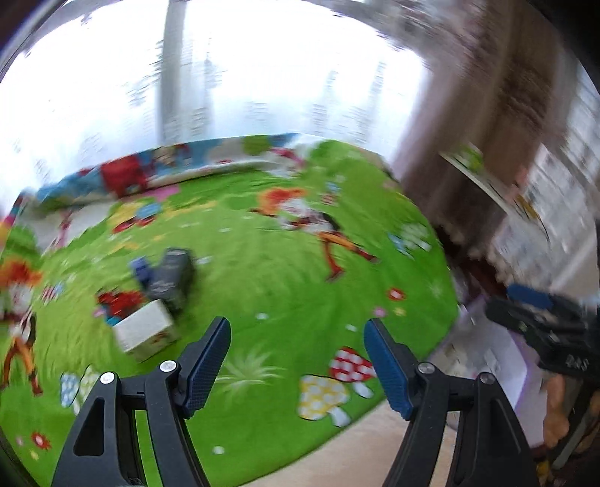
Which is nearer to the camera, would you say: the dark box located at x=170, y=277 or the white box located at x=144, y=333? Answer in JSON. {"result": "white box"}
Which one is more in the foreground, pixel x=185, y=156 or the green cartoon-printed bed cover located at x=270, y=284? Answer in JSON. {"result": "green cartoon-printed bed cover located at x=270, y=284"}
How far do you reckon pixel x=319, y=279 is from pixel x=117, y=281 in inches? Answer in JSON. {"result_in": 12.3}
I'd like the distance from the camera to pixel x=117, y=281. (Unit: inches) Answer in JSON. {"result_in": 10.7}
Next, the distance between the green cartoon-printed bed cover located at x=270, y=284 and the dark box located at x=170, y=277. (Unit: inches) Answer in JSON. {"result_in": 5.4}
